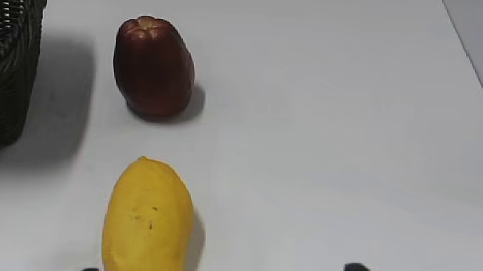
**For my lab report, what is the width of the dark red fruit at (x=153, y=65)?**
That'd be about 7.5 cm.

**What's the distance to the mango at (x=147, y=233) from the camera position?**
Somewhere near 34.9 cm.

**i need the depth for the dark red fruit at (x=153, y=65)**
45.0 cm, roughly.

